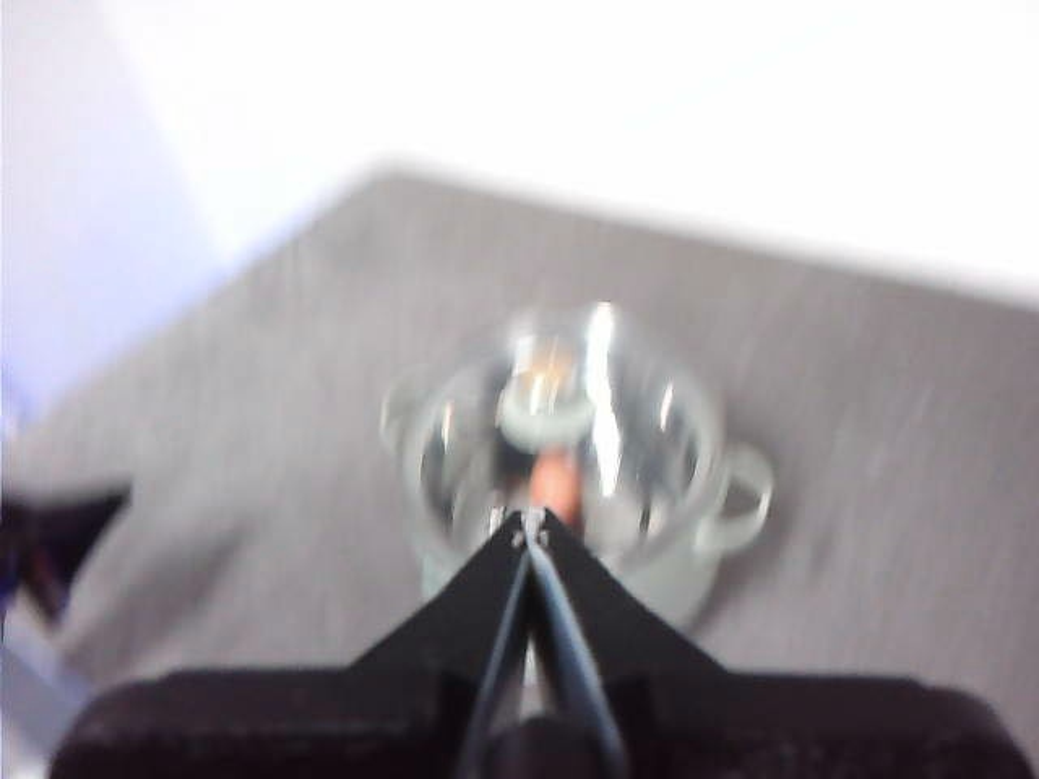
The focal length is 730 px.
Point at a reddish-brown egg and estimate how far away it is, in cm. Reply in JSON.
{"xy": [556, 477], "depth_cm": 53.7}
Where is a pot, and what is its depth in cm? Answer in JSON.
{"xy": [715, 560], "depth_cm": 51.8}
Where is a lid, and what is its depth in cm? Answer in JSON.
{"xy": [560, 408], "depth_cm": 49.0}
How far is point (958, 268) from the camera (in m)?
0.786
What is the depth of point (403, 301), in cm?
90.0
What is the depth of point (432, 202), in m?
1.062
